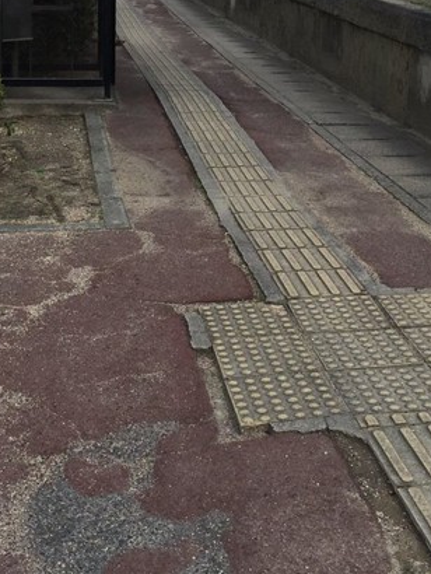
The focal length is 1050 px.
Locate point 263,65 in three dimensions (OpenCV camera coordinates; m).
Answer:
(0.54, -2.43, 11.38)

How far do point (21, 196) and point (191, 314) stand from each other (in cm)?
196

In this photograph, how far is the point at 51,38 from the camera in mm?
8593

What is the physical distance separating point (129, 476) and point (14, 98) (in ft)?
19.3

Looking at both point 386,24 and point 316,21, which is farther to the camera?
point 316,21

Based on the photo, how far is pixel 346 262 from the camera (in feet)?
16.7

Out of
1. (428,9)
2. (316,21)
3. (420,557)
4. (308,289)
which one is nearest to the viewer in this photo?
(420,557)

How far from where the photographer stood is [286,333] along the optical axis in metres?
4.27

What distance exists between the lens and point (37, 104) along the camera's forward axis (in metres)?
8.47

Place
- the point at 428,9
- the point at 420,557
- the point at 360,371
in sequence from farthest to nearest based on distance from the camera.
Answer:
the point at 428,9
the point at 360,371
the point at 420,557

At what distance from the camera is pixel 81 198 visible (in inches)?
237

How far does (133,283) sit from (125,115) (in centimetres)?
380

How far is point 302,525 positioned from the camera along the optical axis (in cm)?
307

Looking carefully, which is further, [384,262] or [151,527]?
[384,262]

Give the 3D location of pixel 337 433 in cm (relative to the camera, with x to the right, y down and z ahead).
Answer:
(39, 46, 354)

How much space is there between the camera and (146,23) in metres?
15.3

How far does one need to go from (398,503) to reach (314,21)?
836 cm

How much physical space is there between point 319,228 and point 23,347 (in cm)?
205

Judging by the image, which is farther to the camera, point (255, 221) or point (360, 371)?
point (255, 221)

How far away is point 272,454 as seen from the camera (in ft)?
11.2

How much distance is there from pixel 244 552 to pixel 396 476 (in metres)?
0.59

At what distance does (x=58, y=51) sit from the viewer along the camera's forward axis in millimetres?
8667

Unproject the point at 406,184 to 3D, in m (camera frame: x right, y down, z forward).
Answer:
(1.18, -0.64, 6.56)
